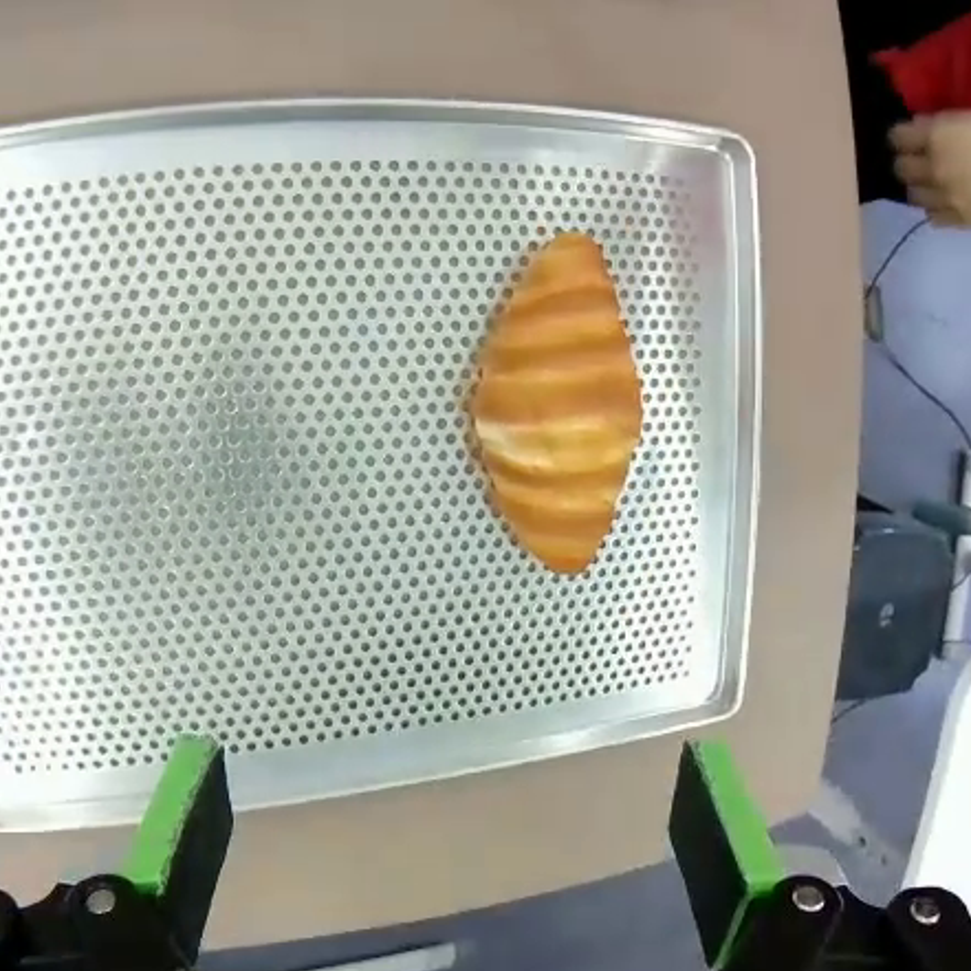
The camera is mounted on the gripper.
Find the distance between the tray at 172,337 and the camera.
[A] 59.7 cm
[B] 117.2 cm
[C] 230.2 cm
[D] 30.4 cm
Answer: [D]
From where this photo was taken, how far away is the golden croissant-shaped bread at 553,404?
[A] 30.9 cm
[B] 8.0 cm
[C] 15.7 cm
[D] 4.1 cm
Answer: [A]
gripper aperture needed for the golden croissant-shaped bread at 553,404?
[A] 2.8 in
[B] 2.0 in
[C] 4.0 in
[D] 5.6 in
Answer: [A]
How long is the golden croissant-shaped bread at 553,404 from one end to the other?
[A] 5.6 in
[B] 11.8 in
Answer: [A]
